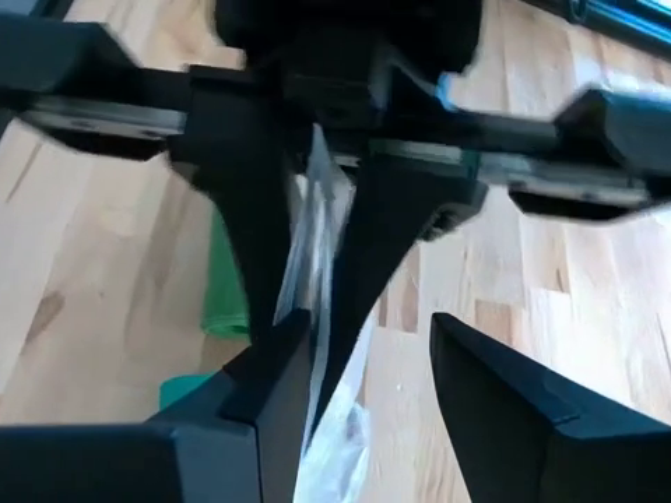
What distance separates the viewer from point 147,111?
11.6 centimetres

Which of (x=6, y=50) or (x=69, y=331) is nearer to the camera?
(x=6, y=50)

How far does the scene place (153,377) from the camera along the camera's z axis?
23.8 cm

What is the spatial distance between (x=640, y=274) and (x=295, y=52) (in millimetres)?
396

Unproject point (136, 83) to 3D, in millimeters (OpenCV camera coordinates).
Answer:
(-51, -43, 114)

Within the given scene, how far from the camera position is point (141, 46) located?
31.6cm

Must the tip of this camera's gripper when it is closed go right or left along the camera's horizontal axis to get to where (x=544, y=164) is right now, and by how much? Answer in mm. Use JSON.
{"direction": "right", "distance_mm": 42}

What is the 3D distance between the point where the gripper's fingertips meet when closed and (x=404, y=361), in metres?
0.187

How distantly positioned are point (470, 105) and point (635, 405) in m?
0.271

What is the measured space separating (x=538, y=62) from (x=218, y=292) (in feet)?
1.332

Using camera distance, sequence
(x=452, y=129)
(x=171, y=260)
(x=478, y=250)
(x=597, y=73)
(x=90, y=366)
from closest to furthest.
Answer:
(x=452, y=129) → (x=90, y=366) → (x=171, y=260) → (x=478, y=250) → (x=597, y=73)

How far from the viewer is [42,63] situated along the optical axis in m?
0.094

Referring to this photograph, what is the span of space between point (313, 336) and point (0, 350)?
0.199 metres

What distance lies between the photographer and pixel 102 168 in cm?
27.3

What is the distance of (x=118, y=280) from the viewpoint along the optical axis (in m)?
0.251

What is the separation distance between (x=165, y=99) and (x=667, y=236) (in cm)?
46.2

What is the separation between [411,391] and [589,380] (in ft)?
0.469

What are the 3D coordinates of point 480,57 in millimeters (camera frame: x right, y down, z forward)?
(138, -184, 430)

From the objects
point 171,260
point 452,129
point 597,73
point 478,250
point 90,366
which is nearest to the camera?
point 452,129

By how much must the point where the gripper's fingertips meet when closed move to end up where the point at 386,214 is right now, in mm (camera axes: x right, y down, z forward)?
(4, -28, 7)

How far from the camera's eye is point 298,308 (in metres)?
0.107

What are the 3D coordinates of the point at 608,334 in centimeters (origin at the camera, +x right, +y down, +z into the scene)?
(21.0, 6.4, 34.8)

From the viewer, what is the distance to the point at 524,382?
0.070 m

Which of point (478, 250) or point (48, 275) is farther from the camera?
point (478, 250)

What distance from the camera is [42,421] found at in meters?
0.215

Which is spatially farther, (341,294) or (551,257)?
(551,257)

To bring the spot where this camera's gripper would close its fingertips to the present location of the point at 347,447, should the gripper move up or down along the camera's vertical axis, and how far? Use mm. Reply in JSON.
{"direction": "down", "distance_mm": 92}
